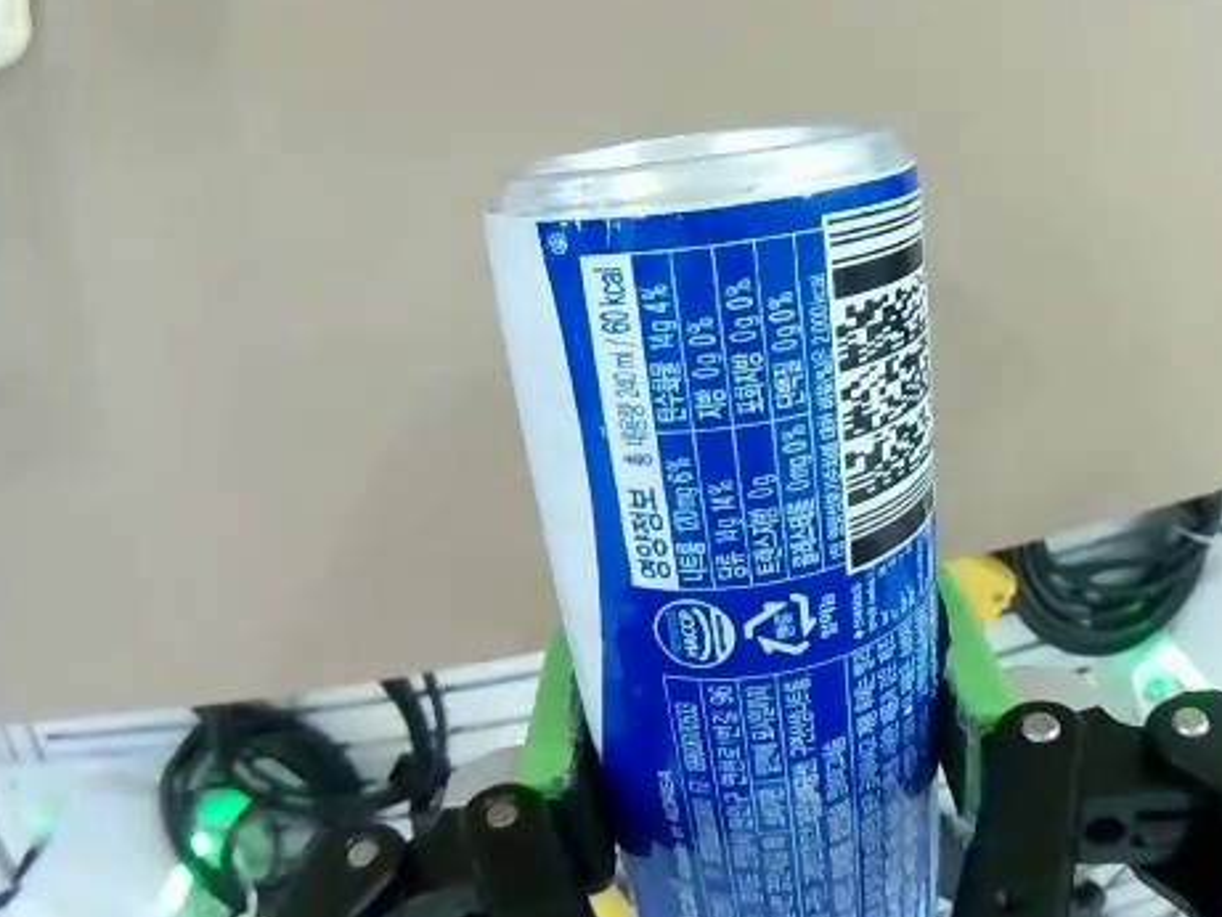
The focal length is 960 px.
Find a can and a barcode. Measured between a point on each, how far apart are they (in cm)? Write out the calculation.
Can: at (714, 298), depth ~ 9.7 cm
Barcode: at (878, 292), depth ~ 10.3 cm
Gap across the image ~ 1.8 cm
Depth gap = 10.3 - 9.7 = 0.6 cm
Straight-line distance = sqrt(gap across the image**2 + depth gap**2) = sqrt(1.8**2 + 0.6**2) = 1.9 cm
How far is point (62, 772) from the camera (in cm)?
55.0
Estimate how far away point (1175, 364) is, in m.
0.44
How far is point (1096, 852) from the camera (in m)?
0.10
